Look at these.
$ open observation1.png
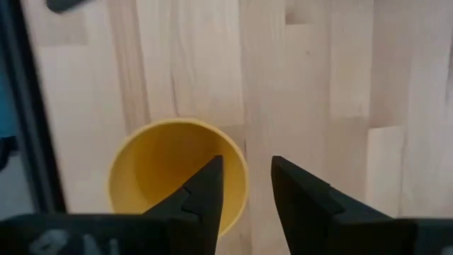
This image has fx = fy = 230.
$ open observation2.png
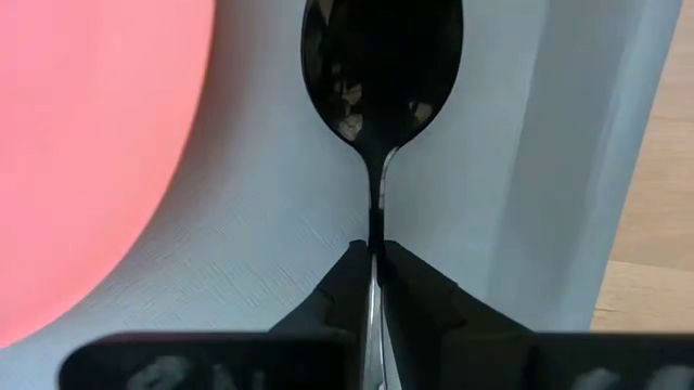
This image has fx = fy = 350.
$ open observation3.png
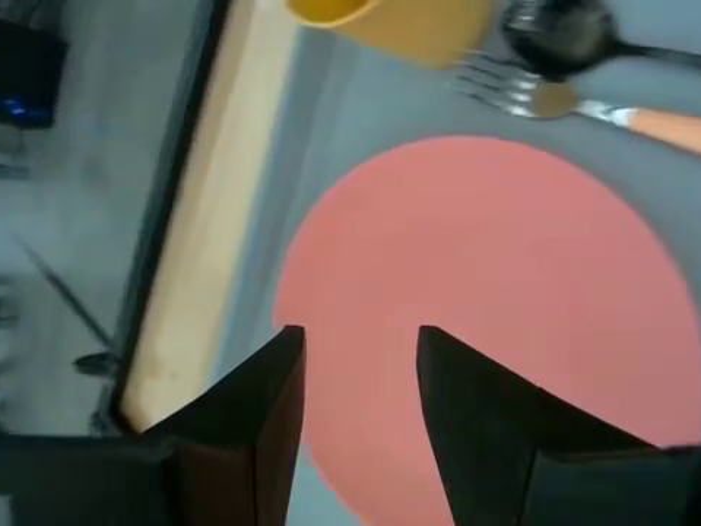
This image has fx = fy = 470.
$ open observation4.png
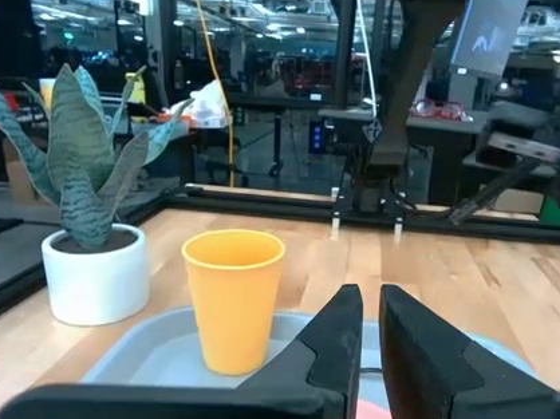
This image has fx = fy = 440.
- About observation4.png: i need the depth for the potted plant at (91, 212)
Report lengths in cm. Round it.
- 42 centimeters
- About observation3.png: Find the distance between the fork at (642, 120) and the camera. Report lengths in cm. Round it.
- 22 centimeters
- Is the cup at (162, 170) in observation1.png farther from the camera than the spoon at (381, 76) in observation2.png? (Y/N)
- Y
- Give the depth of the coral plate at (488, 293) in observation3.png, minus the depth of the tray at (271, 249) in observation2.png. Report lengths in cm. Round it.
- 16 centimeters
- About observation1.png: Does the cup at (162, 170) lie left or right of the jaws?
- Left
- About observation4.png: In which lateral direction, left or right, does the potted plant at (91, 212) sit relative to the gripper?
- Left
